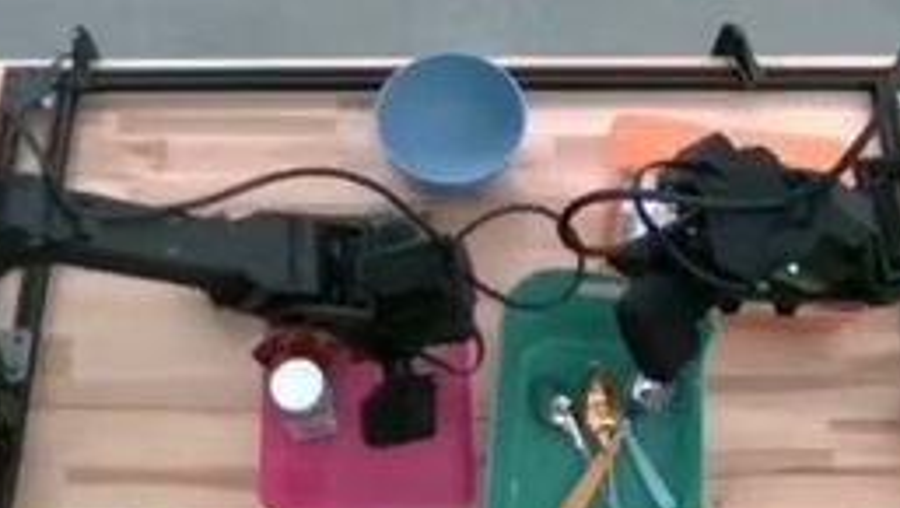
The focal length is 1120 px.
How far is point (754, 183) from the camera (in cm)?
61.1
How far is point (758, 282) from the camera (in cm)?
68.6
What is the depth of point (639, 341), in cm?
68.5
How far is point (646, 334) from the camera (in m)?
0.677
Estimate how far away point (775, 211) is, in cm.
59.7
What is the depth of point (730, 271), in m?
0.698
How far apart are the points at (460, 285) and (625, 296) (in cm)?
16.8
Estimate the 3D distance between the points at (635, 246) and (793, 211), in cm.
20.0
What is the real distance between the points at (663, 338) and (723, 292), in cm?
6.2
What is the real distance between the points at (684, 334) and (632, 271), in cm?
9.3
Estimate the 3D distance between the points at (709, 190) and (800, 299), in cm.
8.8
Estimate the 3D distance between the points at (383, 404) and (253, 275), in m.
0.207
